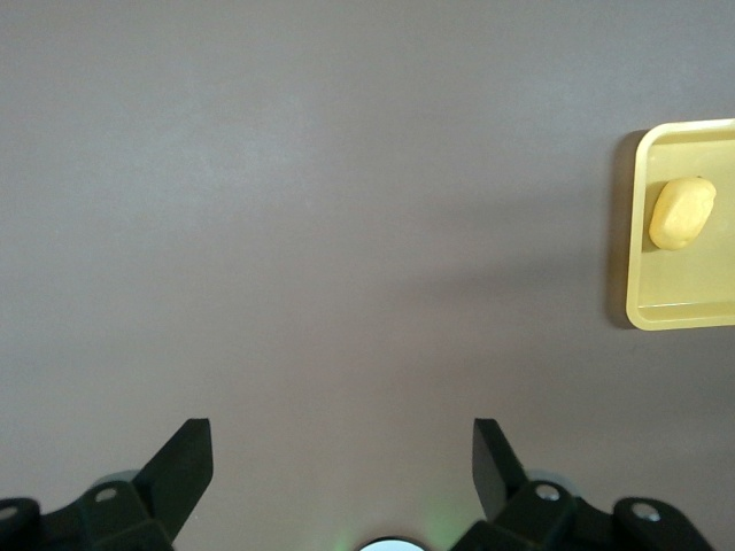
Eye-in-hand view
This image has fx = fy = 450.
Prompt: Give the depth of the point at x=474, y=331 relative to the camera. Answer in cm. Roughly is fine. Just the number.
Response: 60

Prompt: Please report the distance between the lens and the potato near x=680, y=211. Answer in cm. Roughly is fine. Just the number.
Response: 53

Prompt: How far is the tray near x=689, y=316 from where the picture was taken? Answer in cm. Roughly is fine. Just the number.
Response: 58

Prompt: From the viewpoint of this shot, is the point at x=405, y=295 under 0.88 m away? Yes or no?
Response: yes

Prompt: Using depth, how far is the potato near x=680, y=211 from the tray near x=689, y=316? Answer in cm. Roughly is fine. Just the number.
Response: 15

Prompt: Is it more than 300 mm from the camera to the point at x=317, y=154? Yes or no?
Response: yes

